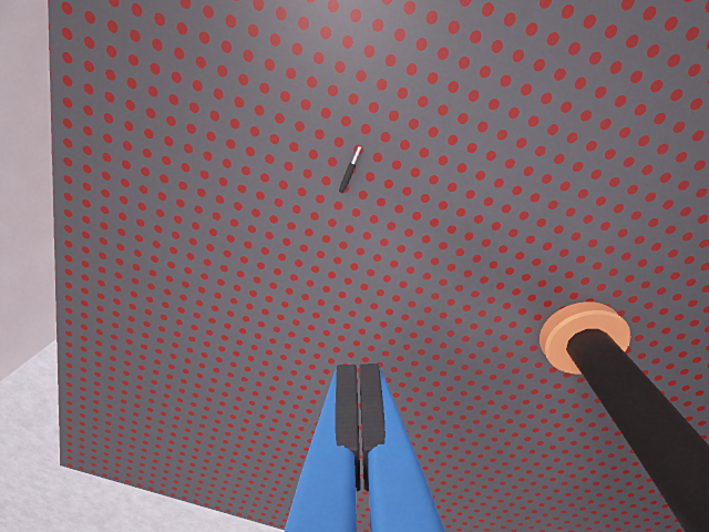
Is the point at (6, 427) less than 90 centimeters out from the lens? -> No
From this vantage point, how far off is the plug near (349, 171)? Roughly is fine. -> 35 centimeters
distance camera the point at (485, 8)
Roughly is fine. -> 29 centimeters
What is the depth value of the point at (531, 124)? Roughly is fine. -> 32 centimeters
Which of the point at (413, 170) or the point at (203, 522) is the shorter distance from the camera? -> The point at (413, 170)
